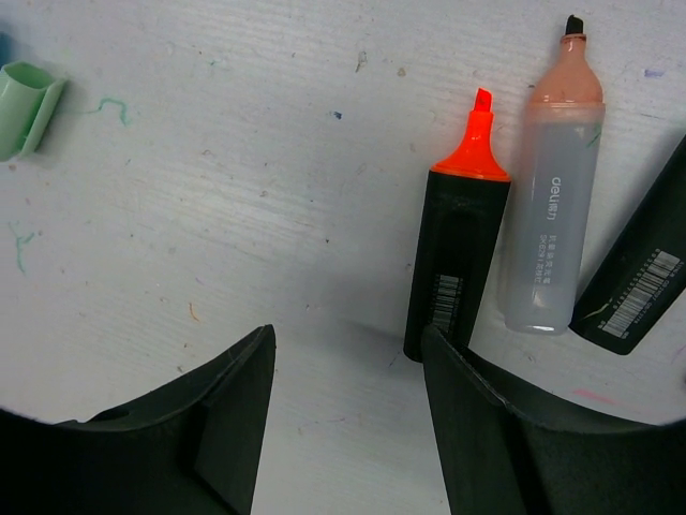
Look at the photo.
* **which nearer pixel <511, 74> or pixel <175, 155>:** Pixel <511, 74>
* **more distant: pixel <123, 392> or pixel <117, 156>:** Pixel <123, 392>
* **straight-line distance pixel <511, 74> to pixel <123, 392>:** 22.8 cm
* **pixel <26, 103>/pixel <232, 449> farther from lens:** Pixel <26, 103>
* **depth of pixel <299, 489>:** 20.7 cm
